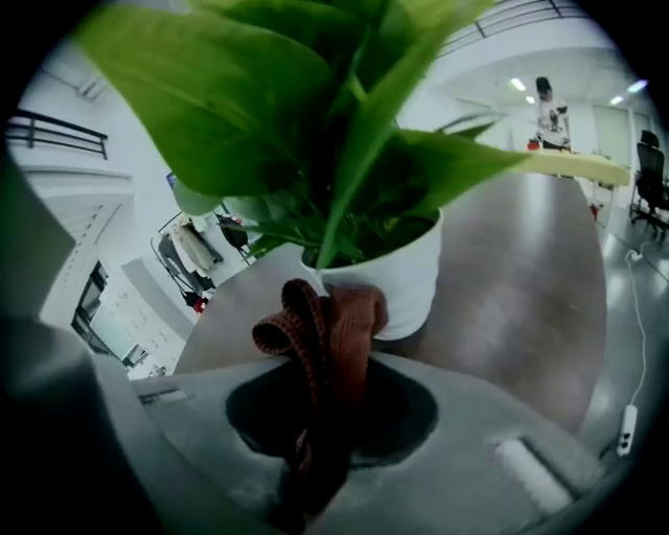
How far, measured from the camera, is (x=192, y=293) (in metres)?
1.696

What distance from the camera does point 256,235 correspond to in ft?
7.786

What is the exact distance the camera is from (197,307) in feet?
5.574

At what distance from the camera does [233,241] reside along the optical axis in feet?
5.486
